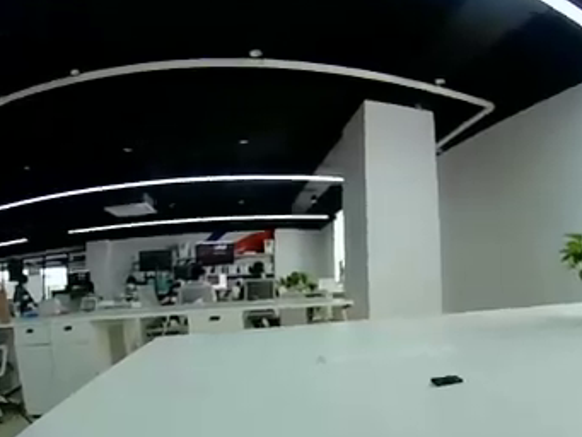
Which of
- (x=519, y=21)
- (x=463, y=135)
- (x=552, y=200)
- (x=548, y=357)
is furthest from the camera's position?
(x=463, y=135)

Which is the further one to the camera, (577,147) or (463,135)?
(463,135)

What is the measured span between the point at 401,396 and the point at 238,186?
15.570 ft

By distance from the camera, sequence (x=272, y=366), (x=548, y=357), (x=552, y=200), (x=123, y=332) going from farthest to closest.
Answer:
(x=123, y=332)
(x=552, y=200)
(x=272, y=366)
(x=548, y=357)

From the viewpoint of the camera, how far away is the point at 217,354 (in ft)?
2.381

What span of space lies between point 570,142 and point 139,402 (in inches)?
117.92

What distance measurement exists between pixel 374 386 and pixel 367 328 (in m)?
0.564

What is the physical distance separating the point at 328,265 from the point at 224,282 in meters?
1.468

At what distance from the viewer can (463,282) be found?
11.107 feet

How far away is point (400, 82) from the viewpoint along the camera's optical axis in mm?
2816

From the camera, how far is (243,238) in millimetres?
5110

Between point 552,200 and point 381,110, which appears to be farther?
point 381,110

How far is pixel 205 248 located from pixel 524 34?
4160mm

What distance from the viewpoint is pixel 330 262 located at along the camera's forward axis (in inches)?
195.49

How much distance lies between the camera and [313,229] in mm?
5237

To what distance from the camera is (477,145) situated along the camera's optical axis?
3332 mm

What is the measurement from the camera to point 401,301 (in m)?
2.689

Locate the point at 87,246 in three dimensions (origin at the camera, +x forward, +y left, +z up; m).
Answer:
(5.305, 3.397, -0.227)

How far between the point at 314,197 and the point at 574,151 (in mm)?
3595

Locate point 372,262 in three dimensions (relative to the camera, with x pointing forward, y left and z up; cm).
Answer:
(271.9, -63.0, -33.4)

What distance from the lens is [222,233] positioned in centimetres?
512.8

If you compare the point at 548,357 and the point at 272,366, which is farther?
the point at 272,366

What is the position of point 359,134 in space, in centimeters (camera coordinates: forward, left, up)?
(303.4, -54.9, 73.9)
